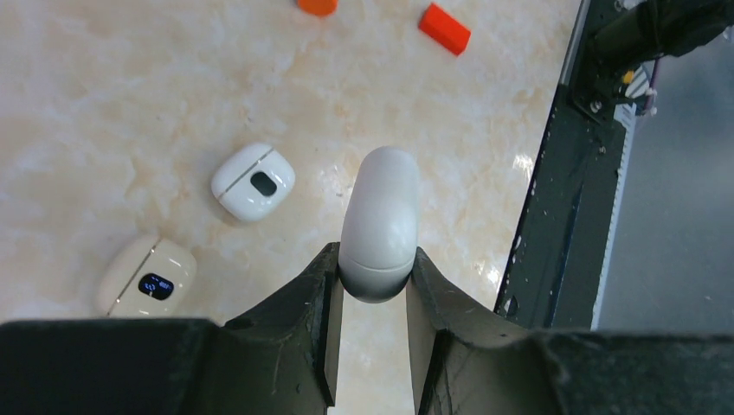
**Question:** Estimate the white charging case located at x=253, y=181's real width, not how big it looks in the image. [centimetres] Return JSON.
**Answer:** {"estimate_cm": 5.2}

**Question:** I want to know how far the white charging case located at x=253, y=181 is from the blue display located at x=157, y=287. [centimetres] Return JSON.
**Answer:** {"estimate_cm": 8.6}

